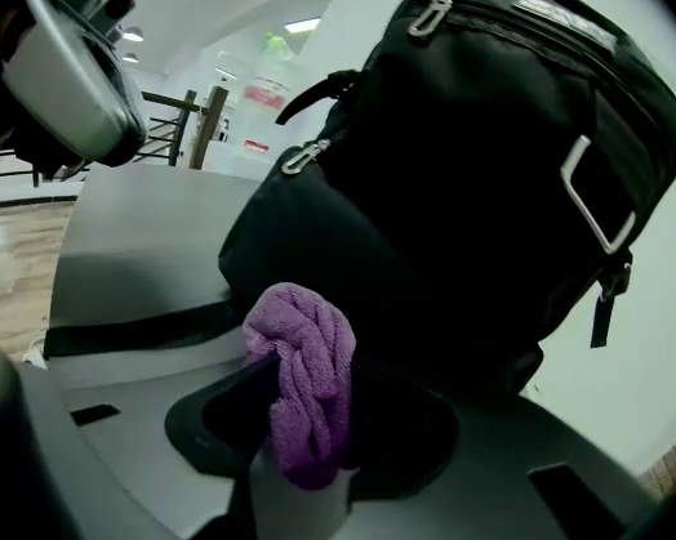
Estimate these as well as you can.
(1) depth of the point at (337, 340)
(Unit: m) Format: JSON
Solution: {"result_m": 0.10}
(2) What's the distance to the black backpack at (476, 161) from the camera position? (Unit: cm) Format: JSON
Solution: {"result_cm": 7}
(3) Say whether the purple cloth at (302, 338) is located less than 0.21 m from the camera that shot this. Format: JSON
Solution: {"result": true}
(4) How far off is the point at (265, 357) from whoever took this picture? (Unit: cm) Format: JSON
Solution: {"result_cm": 9}
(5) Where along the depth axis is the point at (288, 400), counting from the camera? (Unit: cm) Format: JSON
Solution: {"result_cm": 8}
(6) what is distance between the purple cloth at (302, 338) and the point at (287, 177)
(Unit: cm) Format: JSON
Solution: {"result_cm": 11}
